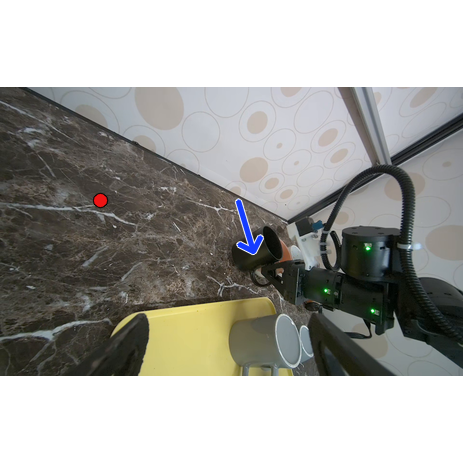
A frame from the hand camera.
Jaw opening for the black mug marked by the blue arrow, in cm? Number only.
7.7

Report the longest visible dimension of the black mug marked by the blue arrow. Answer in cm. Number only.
12.6

